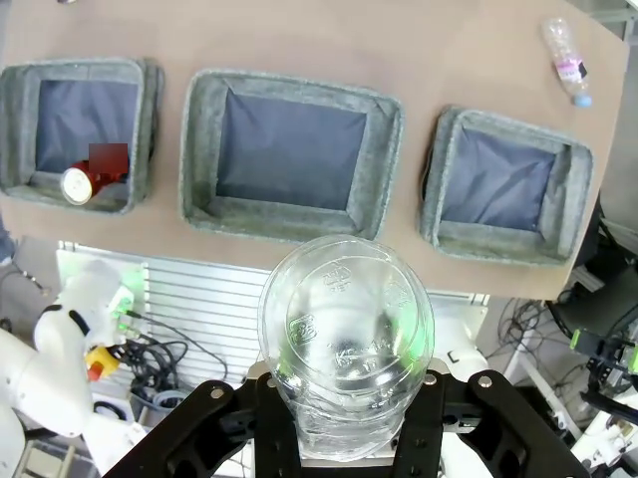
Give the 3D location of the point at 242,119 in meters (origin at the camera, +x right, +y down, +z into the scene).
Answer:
(-0.115, -0.182, 0.499)

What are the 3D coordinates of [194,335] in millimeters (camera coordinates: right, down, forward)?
(-303, 216, 814)

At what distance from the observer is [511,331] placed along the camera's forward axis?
1.850 metres

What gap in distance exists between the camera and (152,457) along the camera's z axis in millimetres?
73

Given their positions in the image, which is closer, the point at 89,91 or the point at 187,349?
the point at 89,91

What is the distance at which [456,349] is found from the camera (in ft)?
2.312

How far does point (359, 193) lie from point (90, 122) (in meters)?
0.450

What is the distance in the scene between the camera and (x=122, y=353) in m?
0.798

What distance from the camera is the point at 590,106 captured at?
0.523 m

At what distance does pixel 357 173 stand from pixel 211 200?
22.8 centimetres

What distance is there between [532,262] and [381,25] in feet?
1.486

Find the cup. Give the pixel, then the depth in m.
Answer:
(345, 345), 0.097 m

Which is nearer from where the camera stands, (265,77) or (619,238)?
(265,77)

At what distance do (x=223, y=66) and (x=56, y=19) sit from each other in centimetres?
33.2

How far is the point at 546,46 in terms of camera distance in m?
0.478

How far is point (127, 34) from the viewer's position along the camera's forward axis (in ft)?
1.416

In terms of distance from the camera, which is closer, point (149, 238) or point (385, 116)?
point (385, 116)

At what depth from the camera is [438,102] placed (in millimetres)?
514
